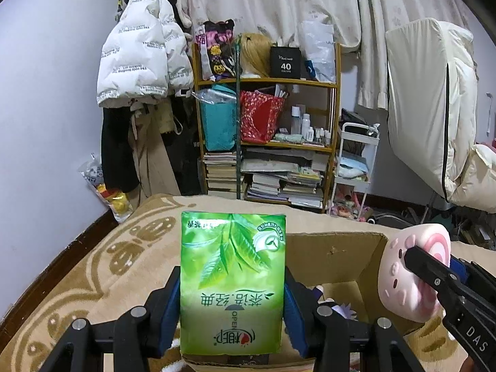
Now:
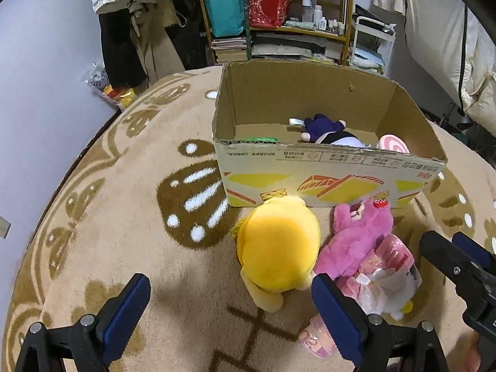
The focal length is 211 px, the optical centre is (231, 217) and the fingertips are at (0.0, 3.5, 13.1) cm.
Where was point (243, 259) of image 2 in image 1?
out of view
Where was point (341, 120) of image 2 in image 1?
[318, 286]
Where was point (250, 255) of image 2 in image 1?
out of view
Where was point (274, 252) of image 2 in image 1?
out of view
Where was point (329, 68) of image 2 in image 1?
[311, 237]
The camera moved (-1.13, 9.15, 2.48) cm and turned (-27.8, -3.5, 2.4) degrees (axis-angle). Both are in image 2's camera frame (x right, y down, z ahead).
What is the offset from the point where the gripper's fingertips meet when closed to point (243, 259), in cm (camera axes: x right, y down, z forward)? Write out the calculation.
Match in image 1: out of view, so can't triangulate
Estimated depth ≈ 18.5 cm
Right of the camera = (x - centre x) * depth / focal length = (243 - 231) * 18.5 / 211 = 1.1 cm
Down from the camera = (y - centre y) * depth / focal length = (259 - 217) * 18.5 / 211 = 3.7 cm
Offset = (right, down, depth) - fingertips = (1.1, 3.7, 18.5) - (0.0, 3.5, 13.1) = (1.1, 0.2, 5.4) cm
Between the fingers? no
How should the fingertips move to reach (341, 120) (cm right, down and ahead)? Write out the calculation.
Match in image 1: (318, 286)
Lens distortion: too large to triangulate
Estimated depth ≈ 23.6 cm
Right of the camera ≈ 15.0 cm
Down from the camera ≈ -13.1 cm
Offset = (right, down, depth) - fingertips = (15.0, -13.1, 23.6) - (0.0, 3.5, 13.1) = (15.0, -16.6, 10.5) cm
Between the fingers? no
